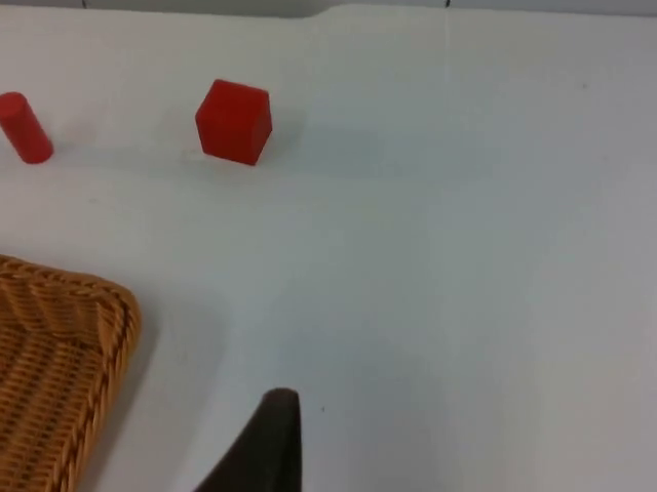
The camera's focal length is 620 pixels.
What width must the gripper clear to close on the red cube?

My estimate is 7.1 centimetres.

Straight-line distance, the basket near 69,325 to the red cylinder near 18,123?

That's roughly 18.8 centimetres.

